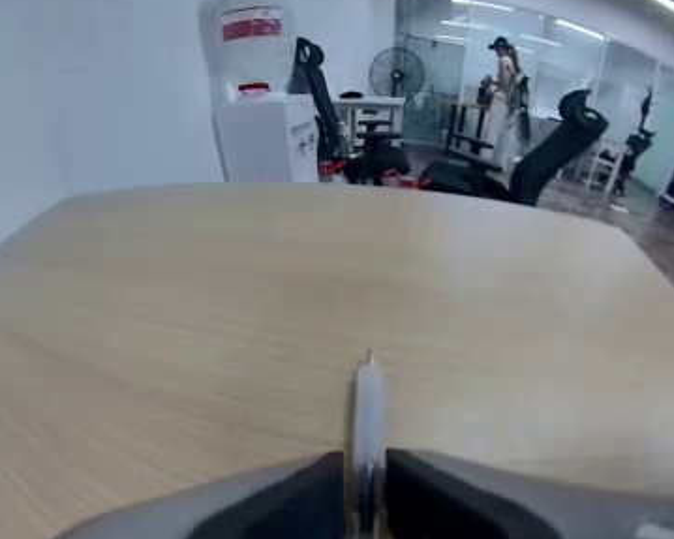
Which has the larger depth value, the point at column 186, row 372 or the marker at column 365, row 399? Answer in JSON.
Answer: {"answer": "point at column 186, row 372"}
Which has the larger depth value, the point at column 284, row 177 or the worktop at column 213, row 327? Answer in JSON.
Answer: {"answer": "point at column 284, row 177"}
Which has the larger depth value, the point at column 306, row 425 or the point at column 472, row 64? Answer in JSON.
Answer: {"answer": "point at column 472, row 64"}
Which has the larger depth value, the point at column 134, row 425 or the point at column 160, row 117? Answer in JSON.
Answer: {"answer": "point at column 160, row 117"}
At what distance from the camera does the point at column 406, row 166 appear? Report lengths in centimetres. Answer in JSON.
Answer: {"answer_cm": 171.4}
